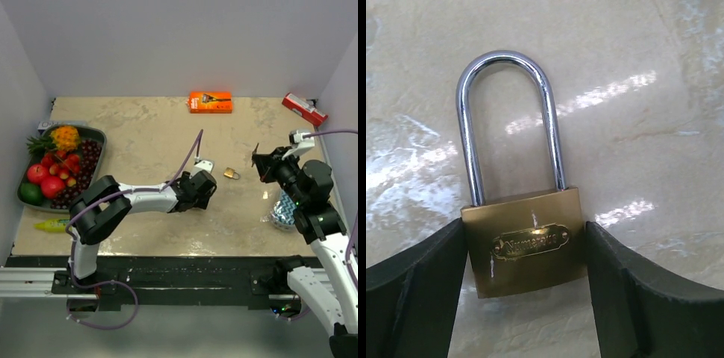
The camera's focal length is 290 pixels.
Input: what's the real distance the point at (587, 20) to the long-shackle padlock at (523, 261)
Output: around 12.1 centimetres
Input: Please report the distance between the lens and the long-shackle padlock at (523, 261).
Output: around 13.9 centimetres
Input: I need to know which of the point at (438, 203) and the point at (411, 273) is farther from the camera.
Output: the point at (438, 203)
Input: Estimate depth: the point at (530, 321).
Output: around 15.8 centimetres
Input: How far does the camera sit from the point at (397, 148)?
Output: around 14.7 centimetres
